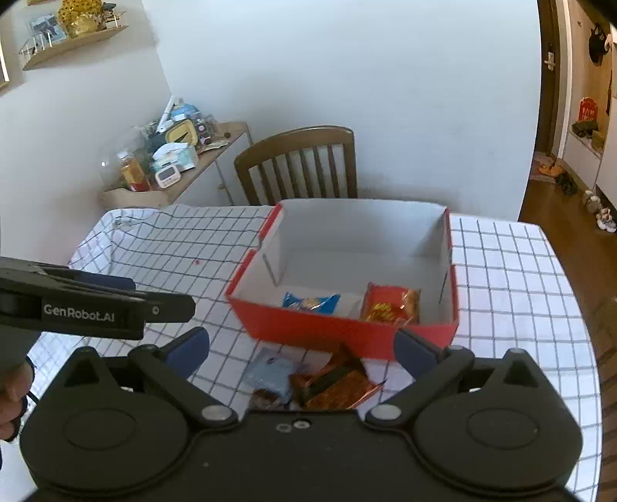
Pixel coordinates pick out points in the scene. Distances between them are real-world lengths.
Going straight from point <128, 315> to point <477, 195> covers 137.9 centimeters.
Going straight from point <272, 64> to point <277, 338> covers 105.6 centimeters.
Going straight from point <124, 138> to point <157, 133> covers 17.0 centimeters.
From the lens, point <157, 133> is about 96.6 centimeters away.
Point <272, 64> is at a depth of 94.5 centimeters.
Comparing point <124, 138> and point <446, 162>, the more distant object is point <446, 162>.
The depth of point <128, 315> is 11.6 centimeters.
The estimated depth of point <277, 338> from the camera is 39.2 centimeters.
